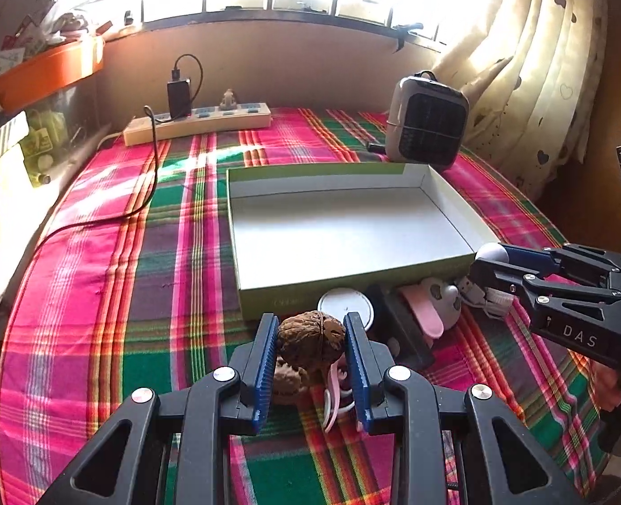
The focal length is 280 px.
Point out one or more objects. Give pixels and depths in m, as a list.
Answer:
- brown walnut [312, 338]: 0.101 m

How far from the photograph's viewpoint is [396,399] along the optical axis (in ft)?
0.224

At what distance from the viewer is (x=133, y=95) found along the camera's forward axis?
0.437 metres

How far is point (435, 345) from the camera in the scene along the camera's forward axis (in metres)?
0.182

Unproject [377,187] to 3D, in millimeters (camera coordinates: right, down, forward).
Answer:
(80, -77, 315)

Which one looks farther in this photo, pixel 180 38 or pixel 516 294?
pixel 180 38

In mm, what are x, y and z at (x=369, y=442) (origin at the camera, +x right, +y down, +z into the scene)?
(35, 112, 132)

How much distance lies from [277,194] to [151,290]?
0.158m

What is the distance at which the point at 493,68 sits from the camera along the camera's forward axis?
42.2 cm

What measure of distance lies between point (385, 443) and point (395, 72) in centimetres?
69.7

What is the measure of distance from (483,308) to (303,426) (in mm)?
179

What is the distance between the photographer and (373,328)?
7.16 inches

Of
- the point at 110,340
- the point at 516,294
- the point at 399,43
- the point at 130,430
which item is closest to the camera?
the point at 130,430

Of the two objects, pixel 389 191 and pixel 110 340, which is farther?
pixel 389 191

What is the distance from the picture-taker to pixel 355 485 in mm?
113

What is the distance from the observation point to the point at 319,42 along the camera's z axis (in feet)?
1.535

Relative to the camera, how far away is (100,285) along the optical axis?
0.181 metres

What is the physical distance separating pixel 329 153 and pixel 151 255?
27.2 centimetres
